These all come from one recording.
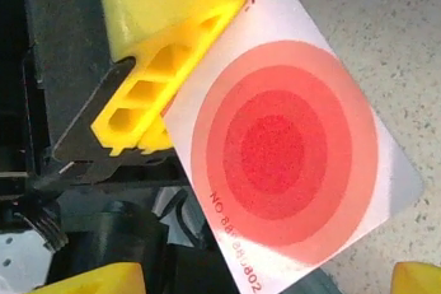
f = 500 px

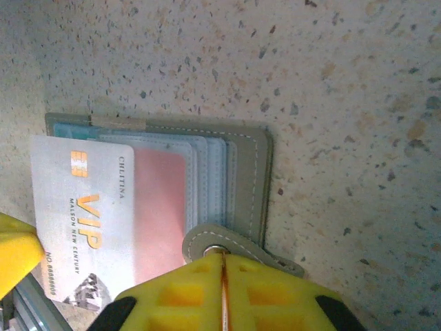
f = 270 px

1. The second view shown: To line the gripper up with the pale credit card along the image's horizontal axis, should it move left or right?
left
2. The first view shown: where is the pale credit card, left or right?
right
